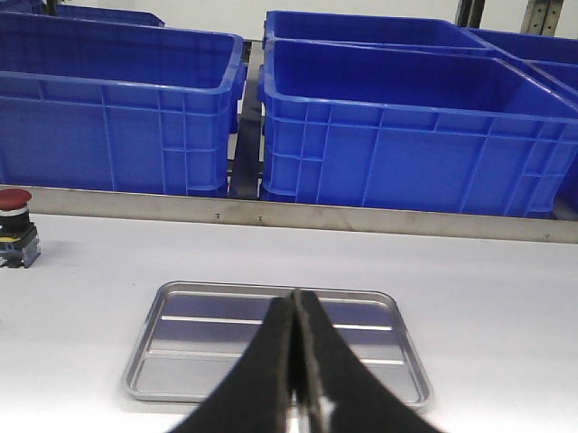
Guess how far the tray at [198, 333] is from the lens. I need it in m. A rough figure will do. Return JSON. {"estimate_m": 0.40}
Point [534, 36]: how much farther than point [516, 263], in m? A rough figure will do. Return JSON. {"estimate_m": 0.49}
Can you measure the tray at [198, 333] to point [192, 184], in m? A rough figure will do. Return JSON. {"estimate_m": 0.24}
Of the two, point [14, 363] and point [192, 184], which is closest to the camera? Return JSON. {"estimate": "point [14, 363]"}
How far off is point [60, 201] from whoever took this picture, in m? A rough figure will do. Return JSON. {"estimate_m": 0.58}
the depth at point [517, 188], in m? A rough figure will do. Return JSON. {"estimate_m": 0.59}
